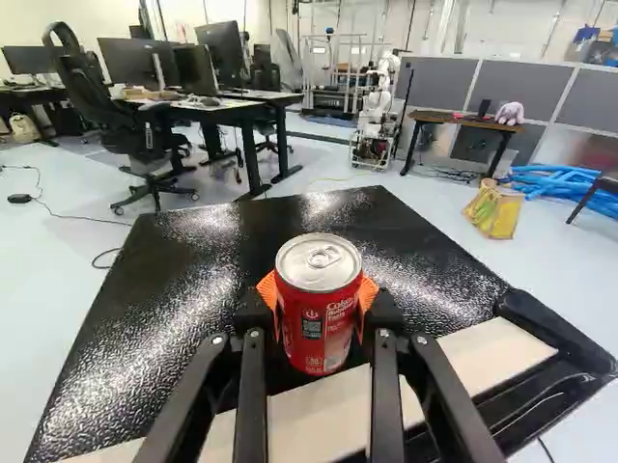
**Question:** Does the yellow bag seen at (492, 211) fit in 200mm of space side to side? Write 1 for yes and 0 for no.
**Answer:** 0

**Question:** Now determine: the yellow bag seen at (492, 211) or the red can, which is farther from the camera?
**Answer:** the yellow bag

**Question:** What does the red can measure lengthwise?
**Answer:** roughly 112mm

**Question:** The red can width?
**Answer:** roughly 49mm

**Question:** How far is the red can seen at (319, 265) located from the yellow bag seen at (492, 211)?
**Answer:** roughly 2097mm

